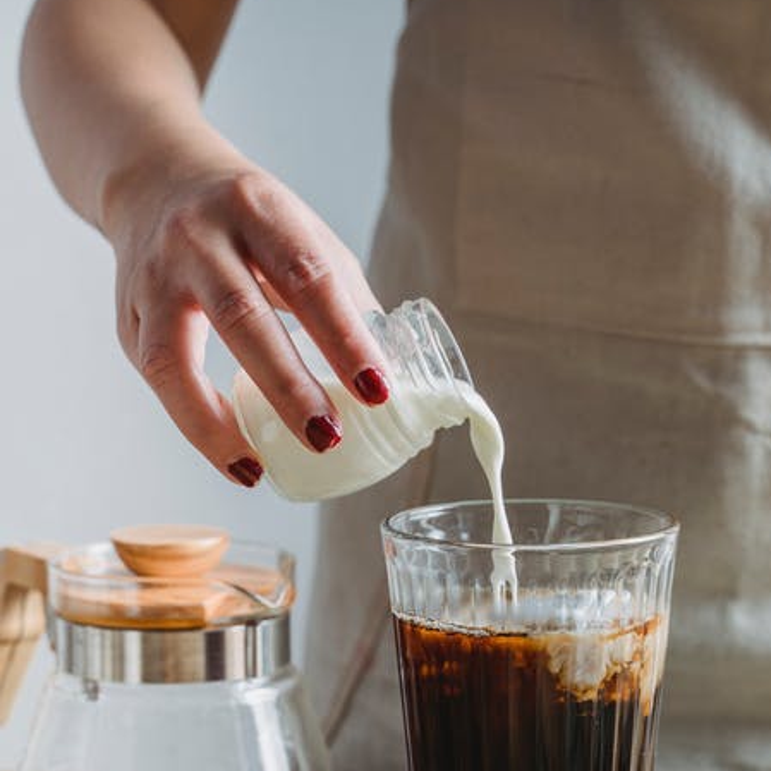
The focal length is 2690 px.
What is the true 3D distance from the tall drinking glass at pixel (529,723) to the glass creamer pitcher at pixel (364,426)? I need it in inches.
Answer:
Approximately 4.0 inches.
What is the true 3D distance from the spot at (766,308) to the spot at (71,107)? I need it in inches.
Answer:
Approximately 10.8 inches.
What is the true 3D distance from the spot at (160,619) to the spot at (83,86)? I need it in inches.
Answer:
Approximately 8.0 inches.
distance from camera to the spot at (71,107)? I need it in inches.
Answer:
Approximately 38.1 inches.
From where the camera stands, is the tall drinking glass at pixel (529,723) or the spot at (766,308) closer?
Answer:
The tall drinking glass at pixel (529,723).
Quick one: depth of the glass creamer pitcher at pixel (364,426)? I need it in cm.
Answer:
Approximately 79.0 centimetres.
